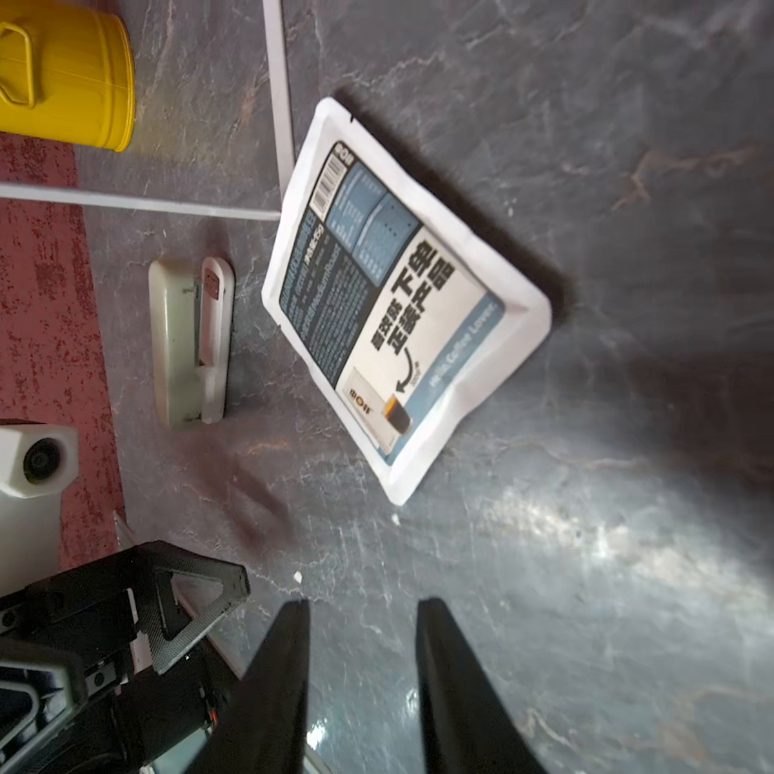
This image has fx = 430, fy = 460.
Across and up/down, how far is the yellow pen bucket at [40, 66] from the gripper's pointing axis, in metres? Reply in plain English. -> To line the gripper up with the yellow pen bucket at [40, 66] in its own frame, it should move 0.216 m to the left and 0.133 m up.
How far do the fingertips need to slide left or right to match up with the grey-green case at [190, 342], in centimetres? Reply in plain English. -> To line the gripper up with the grey-green case at [190, 342], it needs to move 10.0 cm to the left.
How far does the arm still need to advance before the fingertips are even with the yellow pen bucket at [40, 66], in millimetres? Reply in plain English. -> The forward offset of the yellow pen bucket at [40, 66] from the gripper's fingertips along the gripper's axis is 285 mm.
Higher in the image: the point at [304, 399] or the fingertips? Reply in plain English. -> In the image, the point at [304, 399] appears higher than the fingertips.
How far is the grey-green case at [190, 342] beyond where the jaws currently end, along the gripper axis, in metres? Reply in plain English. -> Ignoring sideways offset, the grey-green case at [190, 342] is ahead of the fingertips along the tool axis by 0.176 m.
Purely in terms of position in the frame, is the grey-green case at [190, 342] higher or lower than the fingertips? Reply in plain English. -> The grey-green case at [190, 342] is higher in the frame.
